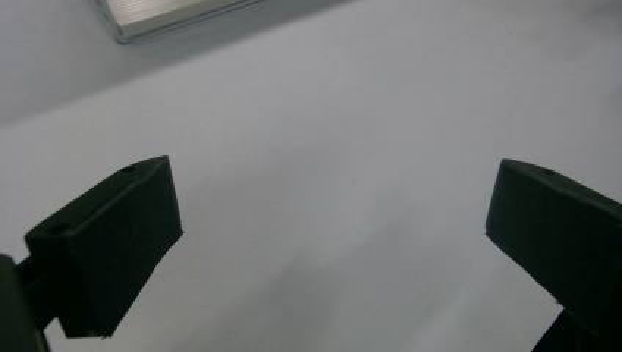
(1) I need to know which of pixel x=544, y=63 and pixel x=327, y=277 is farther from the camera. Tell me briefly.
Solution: Probably pixel x=544, y=63.
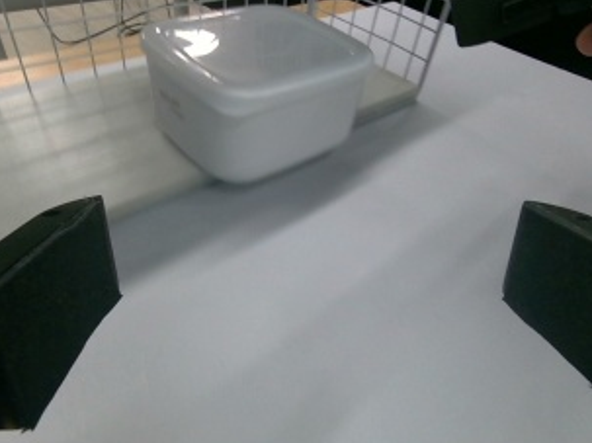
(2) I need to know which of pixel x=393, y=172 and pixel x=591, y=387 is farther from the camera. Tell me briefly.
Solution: Probably pixel x=393, y=172.
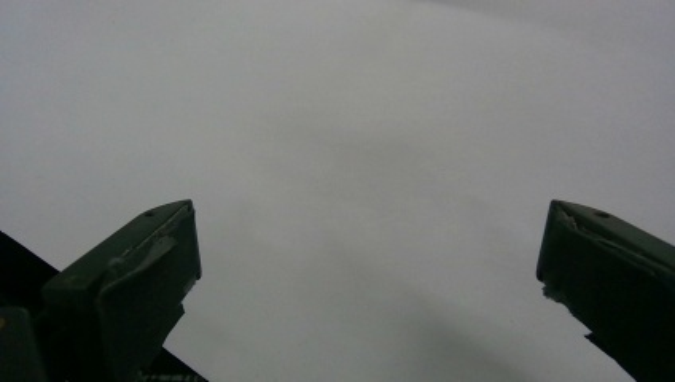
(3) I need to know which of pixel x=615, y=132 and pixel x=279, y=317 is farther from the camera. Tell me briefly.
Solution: Probably pixel x=615, y=132.
